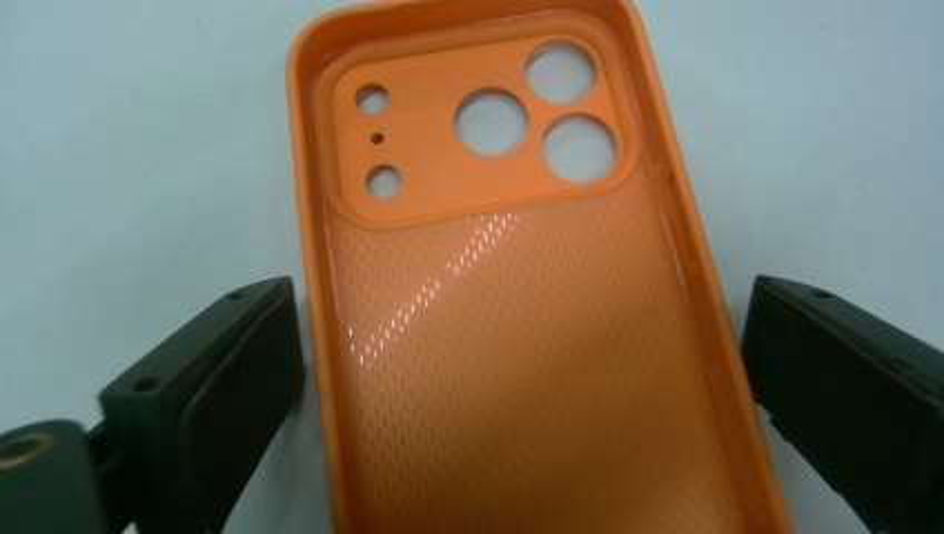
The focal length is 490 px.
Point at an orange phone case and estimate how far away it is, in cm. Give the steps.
Position in the image: (524, 323)
Edge pixels: (310, 297), (709, 253)
Size in the image = √((709 − 310)² + (297 − 253)²) = 401 px
True size ≈ 7.5 cm
Depth = focal length × true size / size in the image = 490 × 7.5 / 401 = 9.2 cm
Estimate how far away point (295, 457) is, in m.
0.093
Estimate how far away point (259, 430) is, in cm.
7.2
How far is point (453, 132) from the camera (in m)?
0.107
